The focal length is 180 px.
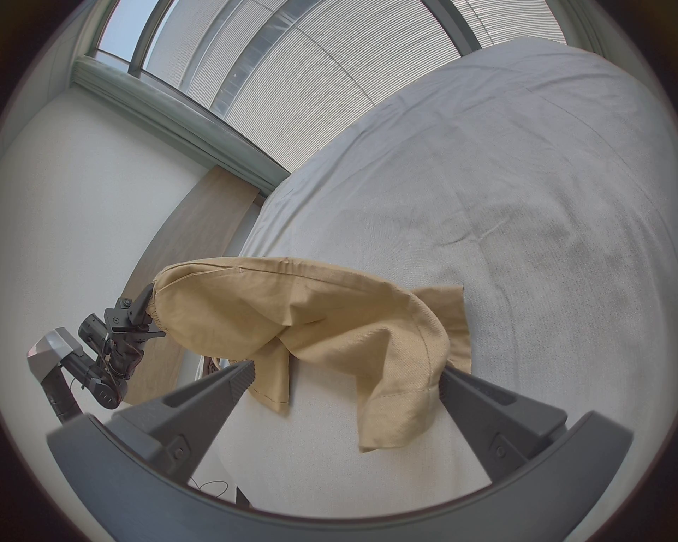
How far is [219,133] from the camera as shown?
857 millimetres

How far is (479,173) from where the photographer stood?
18.4cm

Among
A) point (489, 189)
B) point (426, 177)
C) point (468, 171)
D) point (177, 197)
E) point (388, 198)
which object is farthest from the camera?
point (177, 197)

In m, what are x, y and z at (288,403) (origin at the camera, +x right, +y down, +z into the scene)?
(-0.075, 0.198, 0.232)

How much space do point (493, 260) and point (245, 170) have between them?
56.16 inches

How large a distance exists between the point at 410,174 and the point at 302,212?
370 mm

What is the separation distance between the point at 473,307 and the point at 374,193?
26.9 cm

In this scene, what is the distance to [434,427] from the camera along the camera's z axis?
0.115 m

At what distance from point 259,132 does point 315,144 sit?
395 mm

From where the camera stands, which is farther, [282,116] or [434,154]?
[282,116]

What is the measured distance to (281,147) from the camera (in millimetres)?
1076

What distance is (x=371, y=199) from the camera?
1.073 feet

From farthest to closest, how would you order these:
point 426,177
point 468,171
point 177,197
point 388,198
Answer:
point 177,197, point 388,198, point 426,177, point 468,171

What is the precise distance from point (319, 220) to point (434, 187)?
0.925 feet

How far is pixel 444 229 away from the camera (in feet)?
0.637

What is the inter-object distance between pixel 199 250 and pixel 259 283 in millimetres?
975

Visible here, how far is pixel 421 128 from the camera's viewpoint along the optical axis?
0.325 metres

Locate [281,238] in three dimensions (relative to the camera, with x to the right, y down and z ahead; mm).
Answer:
(-191, -110, 589)

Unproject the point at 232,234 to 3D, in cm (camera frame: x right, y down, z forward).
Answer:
(-66.1, -23.2, 103.2)

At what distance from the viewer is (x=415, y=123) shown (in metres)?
0.354

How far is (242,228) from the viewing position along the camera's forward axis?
1.110m

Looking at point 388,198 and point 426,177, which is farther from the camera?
point 388,198

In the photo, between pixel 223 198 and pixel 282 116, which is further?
pixel 223 198
